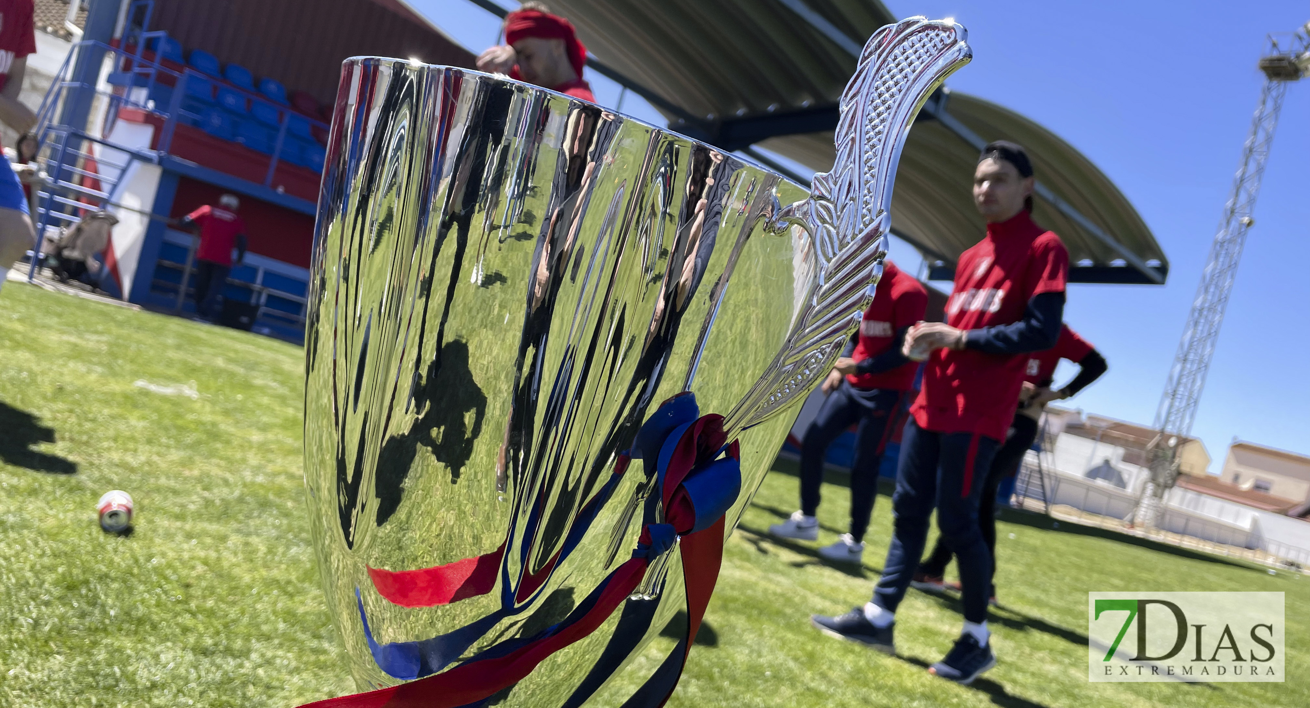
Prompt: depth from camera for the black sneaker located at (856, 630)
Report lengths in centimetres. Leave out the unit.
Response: 339.1

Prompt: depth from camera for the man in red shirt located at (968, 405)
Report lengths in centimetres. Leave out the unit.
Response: 314.3

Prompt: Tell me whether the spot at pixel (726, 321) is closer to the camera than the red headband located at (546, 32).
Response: yes

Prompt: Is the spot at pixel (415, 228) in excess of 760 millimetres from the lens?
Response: yes

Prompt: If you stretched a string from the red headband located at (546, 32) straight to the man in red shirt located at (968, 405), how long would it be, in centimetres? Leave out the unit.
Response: 180.9

